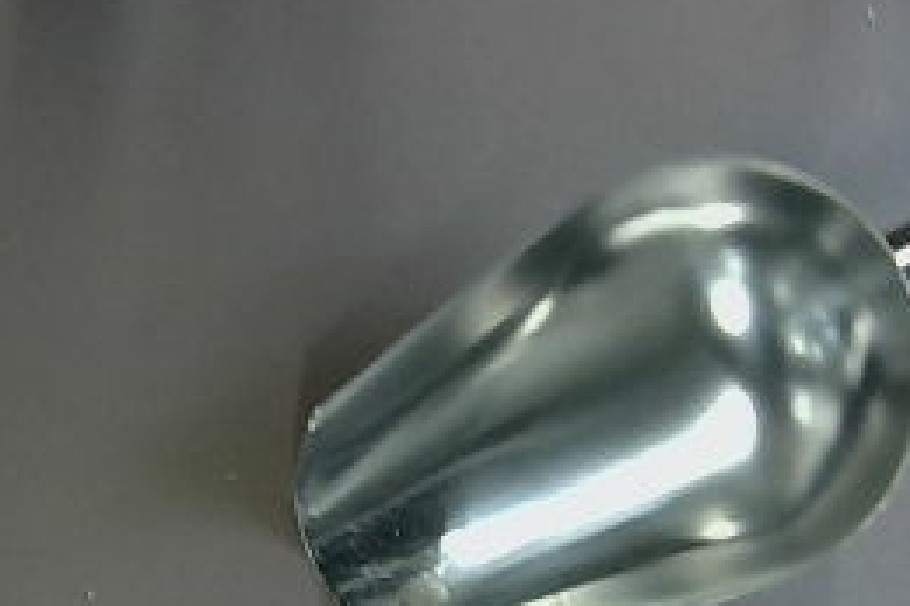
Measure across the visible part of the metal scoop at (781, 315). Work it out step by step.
True span ≈ 8.7 cm
Edges: (675, 166), (894, 474)
Span in pixels = sqrt((894 - 675)^2 + (474 - 166)^2) = 378 px
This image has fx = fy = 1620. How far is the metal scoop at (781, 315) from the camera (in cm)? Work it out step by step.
Depth = focal length * true span / span in pixels = 1620 * 8.7 / 378 = 37.3 cm
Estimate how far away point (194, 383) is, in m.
0.395
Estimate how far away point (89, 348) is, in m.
0.393
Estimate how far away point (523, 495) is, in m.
0.383
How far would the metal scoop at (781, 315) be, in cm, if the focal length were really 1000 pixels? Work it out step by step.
Depth = focal length * true span / span in pixels = 1000 * 8.7 / 378 = 23.0 cm
